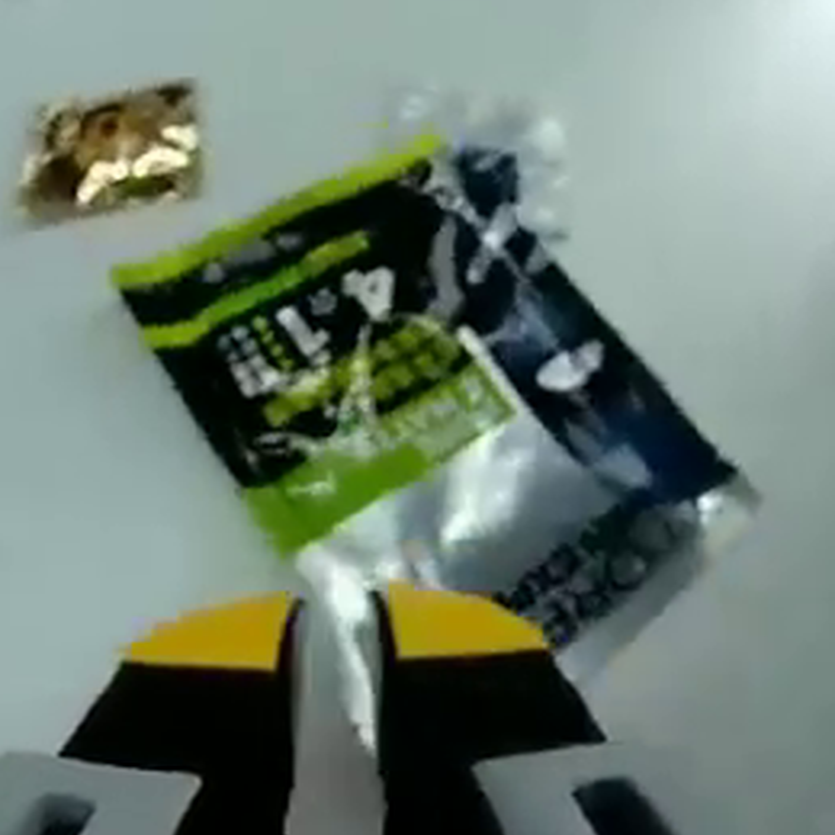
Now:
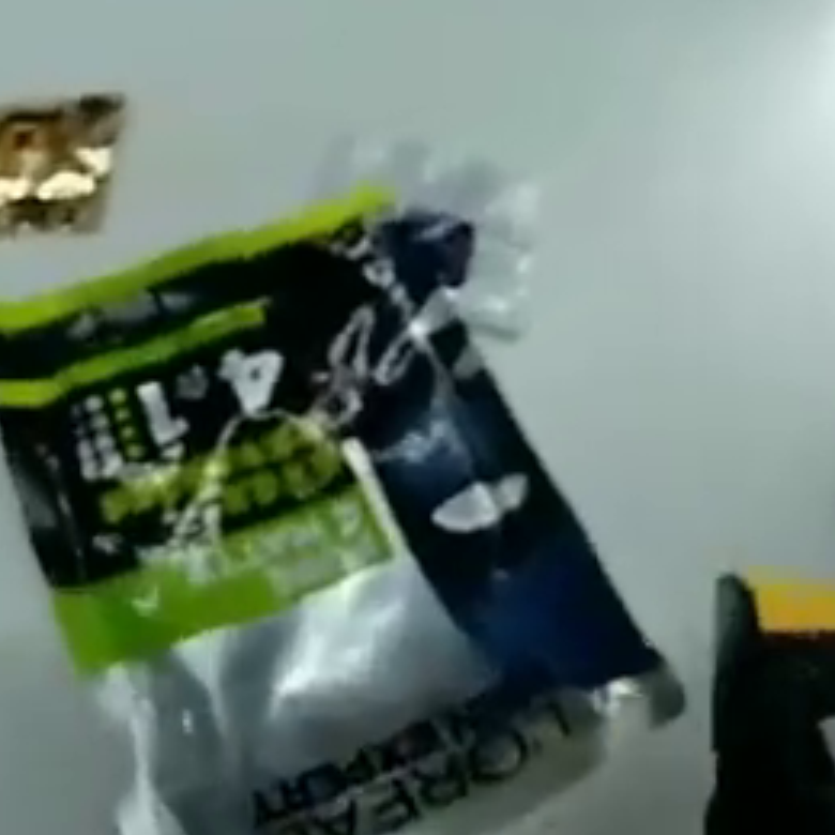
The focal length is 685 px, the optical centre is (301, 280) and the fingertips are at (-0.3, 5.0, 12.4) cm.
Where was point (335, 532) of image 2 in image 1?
[465, 402]
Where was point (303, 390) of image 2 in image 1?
[416, 295]
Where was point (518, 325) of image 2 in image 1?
[564, 229]
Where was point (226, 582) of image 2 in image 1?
[387, 455]
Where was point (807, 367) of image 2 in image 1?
[806, 239]
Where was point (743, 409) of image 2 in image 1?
[758, 277]
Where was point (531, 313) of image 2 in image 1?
[572, 219]
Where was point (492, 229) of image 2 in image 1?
[530, 156]
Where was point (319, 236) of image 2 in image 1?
[398, 175]
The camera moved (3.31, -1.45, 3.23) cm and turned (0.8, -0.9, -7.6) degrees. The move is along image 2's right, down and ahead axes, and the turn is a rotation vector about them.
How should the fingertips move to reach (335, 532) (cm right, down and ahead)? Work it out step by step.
Same point in image 1: (465, 402)
Lens distortion: small
With the camera's turn undone = (465, 402) rotated by (-0.8, 0.9, 7.6) degrees = (459, 434)
Parallax in x = 459 - 335 = 124 px
Pixels from centre = 459 - 301 = 158 px
Depth = (focal length * move right - pixels from centre * move ahead) / parallax = (685 * 3.31 - 158 * 3.23) / 124 = (2267.35 - 510.34) / 124 = 1757.01 / 124 = 14.2 cm
Right of the camera ~ 0.7 cm
Down from the camera ~ 5.5 cm
Offset = (right, down, depth) - fingertips = (0.7, 5.5, 14.2) - (-0.3, 5.0, 12.4) = (1.0, 0.5, 1.8) cm
Between the fingers? no
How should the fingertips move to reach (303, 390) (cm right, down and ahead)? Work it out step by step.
Same point in image 1: (416, 295)
Lens distortion: small
With the camera's turn undone = (416, 295) rotated by (-0.8, 0.9, 7.6) degrees = (423, 320)
Parallax in x = 423 - 303 = 120 px
Pixels from centre = 423 - 301 = 122 px
Depth = (focal length * move right - pixels from centre * move ahead) / parallax = (685 * 3.31 - 122 * 3.23) / 120 = (2267.35 - 394.06) / 120 = 1873.29 / 120 = 15.6 cm
Right of the camera = (x - centre x) * depth / focal length = (303 - 301) * 15.6 / 685 = 0.0 cm
Down from the camera = (y - centre y) * depth / focal length = (390 - 280) * 15.6 / 685 = 2.5 cm
Offset = (right, down, depth) - fingertips = (0.0, 2.5, 15.6) - (-0.3, 5.0, 12.4) = (0.3, -2.5, 3.2) cm
Between the fingers? no
